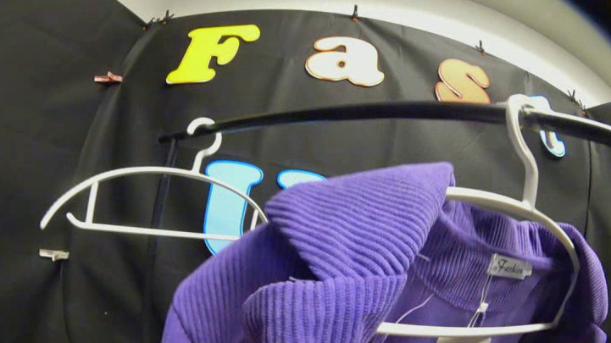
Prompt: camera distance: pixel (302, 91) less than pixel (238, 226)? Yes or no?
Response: No.

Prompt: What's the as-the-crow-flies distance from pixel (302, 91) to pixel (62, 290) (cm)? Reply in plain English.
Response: I'd say 106.0 centimetres.

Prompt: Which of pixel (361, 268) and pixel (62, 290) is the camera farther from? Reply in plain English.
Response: The more distant is pixel (62, 290).

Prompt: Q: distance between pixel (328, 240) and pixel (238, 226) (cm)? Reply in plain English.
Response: It's about 58.3 centimetres.

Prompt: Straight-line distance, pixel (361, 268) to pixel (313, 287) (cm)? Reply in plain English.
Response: Just about 1.7 centimetres.

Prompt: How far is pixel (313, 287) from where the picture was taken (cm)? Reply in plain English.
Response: About 7.4 centimetres.

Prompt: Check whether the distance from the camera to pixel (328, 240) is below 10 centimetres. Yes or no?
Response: Yes.

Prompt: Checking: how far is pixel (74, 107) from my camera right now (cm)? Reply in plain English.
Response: Maybe 67.5 centimetres.

